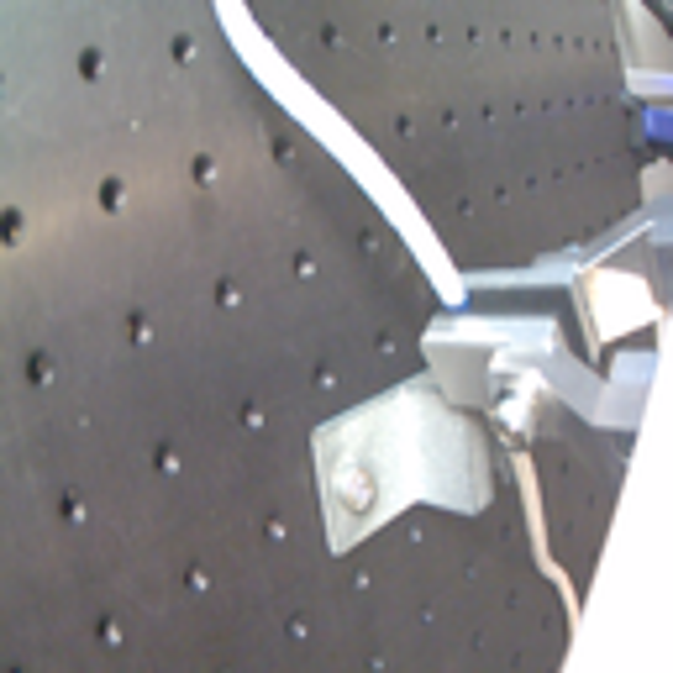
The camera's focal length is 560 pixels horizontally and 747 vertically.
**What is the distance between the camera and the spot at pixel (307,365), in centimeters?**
around 16.2 cm

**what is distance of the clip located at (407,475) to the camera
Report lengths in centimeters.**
around 18.2 cm

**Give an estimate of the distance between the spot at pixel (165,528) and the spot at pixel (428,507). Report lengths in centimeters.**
around 9.5 cm

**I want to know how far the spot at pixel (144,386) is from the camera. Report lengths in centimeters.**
around 13.3 cm

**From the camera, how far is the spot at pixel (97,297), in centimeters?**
around 12.6 cm

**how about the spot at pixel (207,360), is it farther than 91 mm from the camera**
yes

